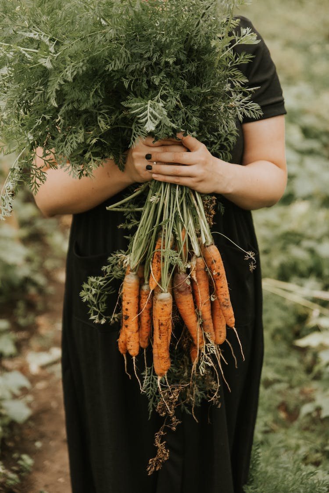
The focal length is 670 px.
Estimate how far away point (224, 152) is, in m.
1.311
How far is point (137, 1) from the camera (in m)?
1.085
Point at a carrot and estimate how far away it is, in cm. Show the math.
Pixel: (203, 295)
Opposite edges: (196, 257), (212, 340)
Span in pixels = √((212 − 196)² + (340 − 257)²) = 85 px
True span ≈ 16.5 cm
Distance from the camera = focal length × true span / span in pixels = 670 × 16.5 / 85 = 130.1 cm
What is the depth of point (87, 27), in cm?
108.3
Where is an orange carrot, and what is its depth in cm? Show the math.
Pixel: (131, 312)
Opposite edges: (130, 273), (133, 356)
Span in pixels = √((133 − 130)² + (356 − 273)²) = 83 px
True span ≈ 16.0 cm
Distance from the camera = focal length × true span / span in pixels = 670 × 16.0 / 83 = 129.2 cm
